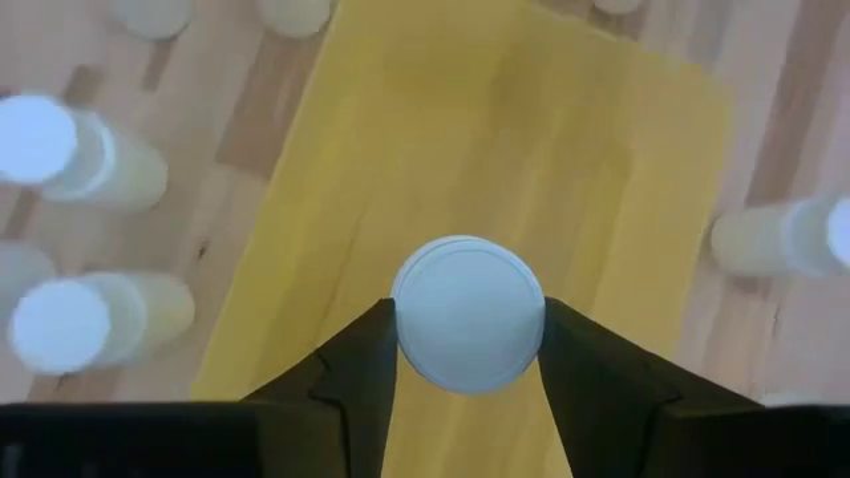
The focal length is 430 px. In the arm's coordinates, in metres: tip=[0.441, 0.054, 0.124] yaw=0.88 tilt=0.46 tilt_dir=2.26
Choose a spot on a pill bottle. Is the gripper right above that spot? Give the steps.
Pill bottle: pixel (468, 315)
Spot straight below the gripper: (469, 316)
Offset right in the image ~ -0.002 m
Offset up in the image ~ 0.001 m
Image right, in the arm's axes = (cos(yaw), sin(yaw)) = (cos(0.88), sin(0.88)) = (0.637, 0.771)
Image up, in the arm's axes = (-sin(yaw), cos(yaw)) = (-0.771, 0.637)
Move = offset right * image right + offset up * image up = -0.002 * (0.637, 0.771) + 0.001 * (-0.771, 0.637) = (-0.002, -0.001) m
Target = tip + move = (0.441, 0.054) + (-0.002, -0.001) = (0.439, 0.053) m
Length of the move = sqrt((-0.002)**2 + (-0.001)**2) = 0.002 m
Lined up (within 0.02 m)? 0.002 < 0.02, so yes
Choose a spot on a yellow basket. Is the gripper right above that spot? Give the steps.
Yellow basket: pixel (531, 159)
Spot straight below the gripper: (469, 316)
Offset right in the image ~ 0.063 m
Offset up in the image ~ 0.079 m
Image right, in the arm's axes = (cos(yaw), sin(yaw)) = (cos(0.88), sin(0.88)) = (0.637, 0.771)
Image up, in the arm's axes = (-sin(yaw), cos(yaw)) = (-0.771, 0.637)
Move = offset right * image right + offset up * image up = 0.063 * (0.637, 0.771) + 0.079 * (-0.771, 0.637) = (-0.021, 0.099) m
Target = tip + move = (0.441, 0.054) + (-0.021, 0.099) = (0.420, 0.153) m
Length of the move = sqrt((-0.021)**2 + 0.099**2) = 0.101 m
Lined up (within 0.02 m)? 0.101 >= 0.02, so no
